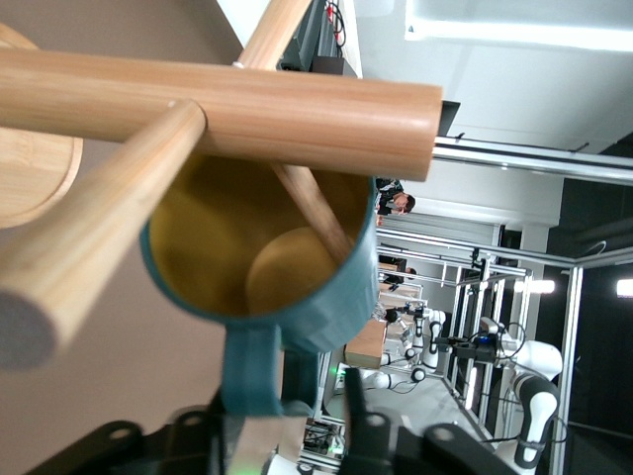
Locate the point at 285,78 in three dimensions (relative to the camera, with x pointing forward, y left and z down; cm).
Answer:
(9.7, 0.9, -4.1)

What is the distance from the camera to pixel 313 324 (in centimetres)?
11.5

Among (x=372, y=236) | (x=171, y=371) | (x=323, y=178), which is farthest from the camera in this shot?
(x=171, y=371)

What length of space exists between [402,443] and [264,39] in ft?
0.400

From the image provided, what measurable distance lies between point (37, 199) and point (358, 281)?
0.302 meters

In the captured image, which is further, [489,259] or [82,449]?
[489,259]

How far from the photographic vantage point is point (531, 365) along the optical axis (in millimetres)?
1115

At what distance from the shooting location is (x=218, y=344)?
0.711 m

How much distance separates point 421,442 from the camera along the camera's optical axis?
0.110 m

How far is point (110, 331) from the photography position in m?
0.420

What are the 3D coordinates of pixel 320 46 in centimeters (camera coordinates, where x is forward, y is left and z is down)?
(90.1, -0.3, -46.2)

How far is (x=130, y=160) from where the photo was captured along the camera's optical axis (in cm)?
7.2

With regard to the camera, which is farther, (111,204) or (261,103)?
(261,103)

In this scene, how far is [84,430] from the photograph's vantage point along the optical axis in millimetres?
406

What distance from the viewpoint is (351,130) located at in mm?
91

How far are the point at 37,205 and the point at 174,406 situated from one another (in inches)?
15.87

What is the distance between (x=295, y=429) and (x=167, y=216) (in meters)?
1.742

